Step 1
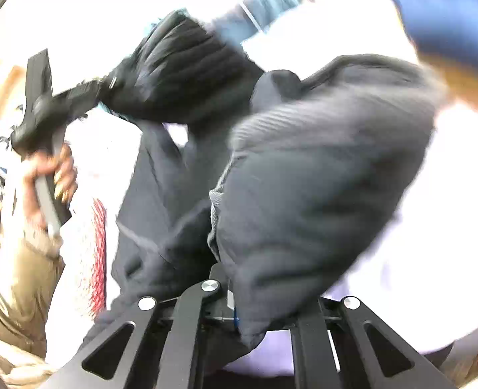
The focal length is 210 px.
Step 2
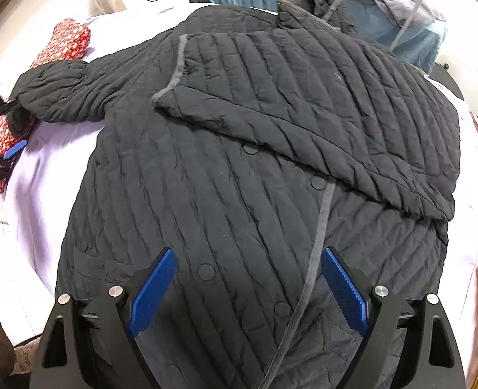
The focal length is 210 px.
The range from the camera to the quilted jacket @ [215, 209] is 19.3cm.
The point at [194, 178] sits 20.2cm from the camera.
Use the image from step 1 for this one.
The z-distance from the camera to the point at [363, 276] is 19.7cm.
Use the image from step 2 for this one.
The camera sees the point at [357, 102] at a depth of 18.1cm.
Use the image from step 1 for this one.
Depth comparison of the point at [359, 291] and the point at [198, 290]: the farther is the point at [359, 291].
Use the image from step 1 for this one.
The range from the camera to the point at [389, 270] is 17.8cm.
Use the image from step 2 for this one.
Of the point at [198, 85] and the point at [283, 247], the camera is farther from the point at [198, 85].
